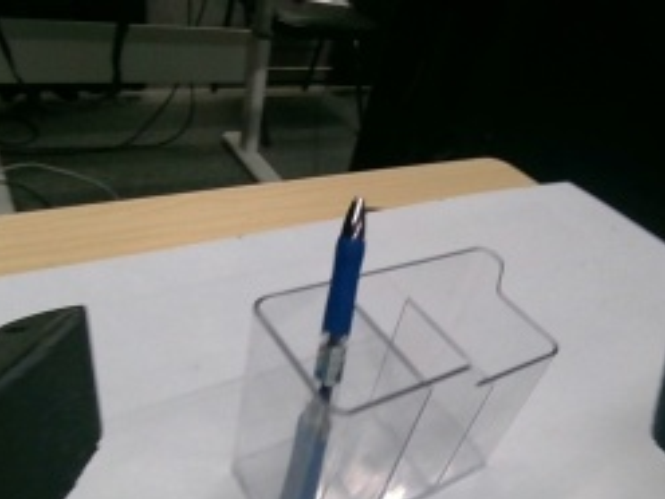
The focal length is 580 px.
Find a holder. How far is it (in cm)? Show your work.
Pixel: (438, 342)
Opposite edges: (233, 453), (518, 310)
Size in pixels = sqrt((518 - 233)^2 + (453 - 310)^2) = 319 px
Physical size ≈ 14.8 cm
Depth = focal length * physical size / size in pixels = 580 * 14.8 / 319 = 26.9 cm
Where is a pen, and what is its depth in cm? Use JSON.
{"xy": [312, 433], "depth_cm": 19.6}
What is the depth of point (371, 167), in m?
1.507
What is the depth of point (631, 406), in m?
0.372
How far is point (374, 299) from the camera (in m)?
0.256
